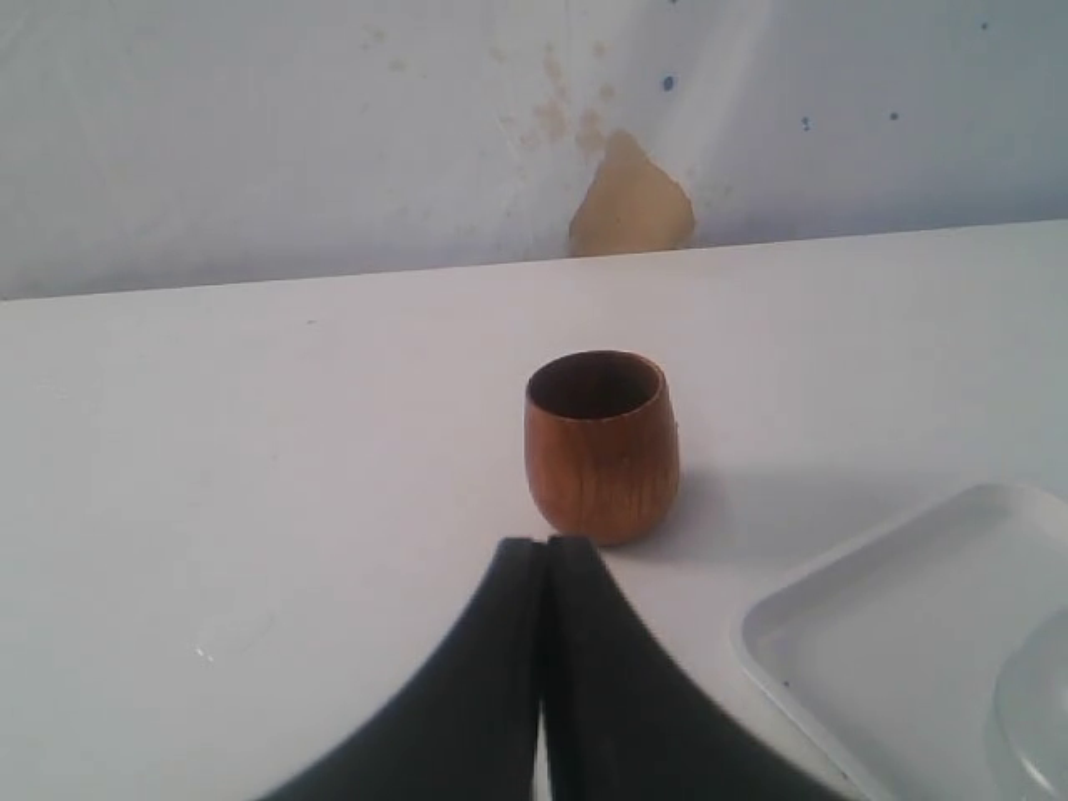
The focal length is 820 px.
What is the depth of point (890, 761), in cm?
28.6
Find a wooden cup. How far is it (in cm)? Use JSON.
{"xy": [603, 441], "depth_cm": 36.0}
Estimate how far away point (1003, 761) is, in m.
0.277
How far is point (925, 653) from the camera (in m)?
0.324
